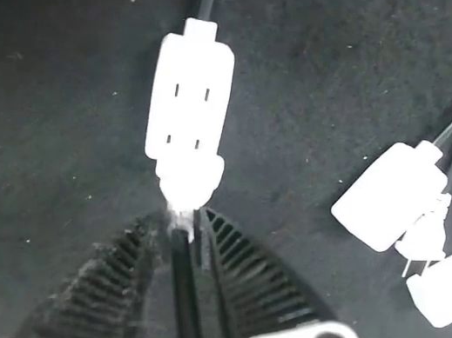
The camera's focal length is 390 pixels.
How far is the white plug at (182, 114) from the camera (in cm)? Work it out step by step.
Physical span ≈ 2.9 cm
Edge pixels: (150, 111), (224, 119)
Span in pixels = √((224 - 150)² + (119 - 111)²) = 74 px
Depth = focal length · physical span / span in pixels = 390 · 2.9 / 74 = 15.3 cm
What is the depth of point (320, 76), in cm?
17.6
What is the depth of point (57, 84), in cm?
16.3
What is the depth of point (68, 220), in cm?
19.1
